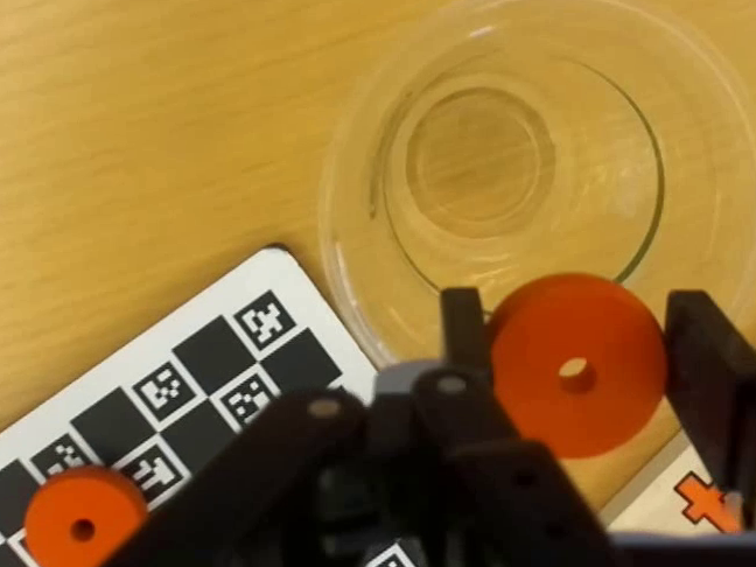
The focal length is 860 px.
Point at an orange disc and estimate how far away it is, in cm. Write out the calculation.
Location: (84, 516)
Endpoints: (36, 560), (120, 476)
Size in pixels = sqrt((120 - 36)**2 + (560 - 476)**2) = 119 px
Actual size ~ 3.7 cm
Distance = focal length * actual size / size in pixels = 860 * 3.7 / 119 = 26.7 cm
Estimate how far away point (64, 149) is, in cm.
27.3
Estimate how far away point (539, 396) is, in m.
0.167
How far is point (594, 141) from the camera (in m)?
0.283
